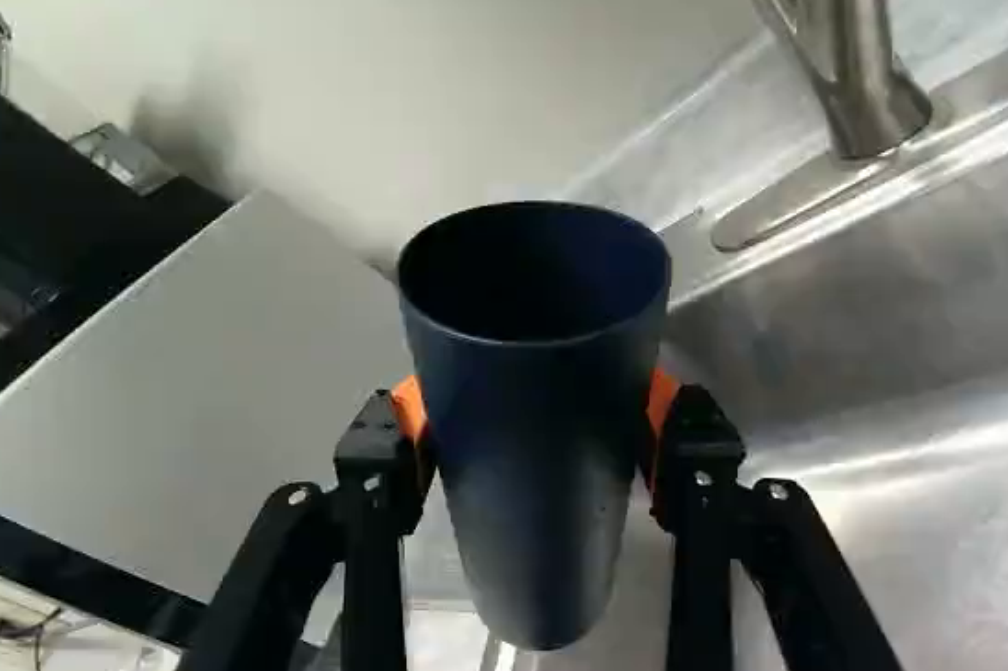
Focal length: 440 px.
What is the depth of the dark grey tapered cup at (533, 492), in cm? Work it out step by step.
True size ≈ 14.3 cm
Edges: (533, 203), (533, 648)
Size in pixels = 648 - 203 = 445 px
Depth = focal length * true size / size in pixels = 440 * 14.3 / 445 = 14.1 cm
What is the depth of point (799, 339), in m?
0.343
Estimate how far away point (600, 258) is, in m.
0.134
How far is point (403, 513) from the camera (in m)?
0.127
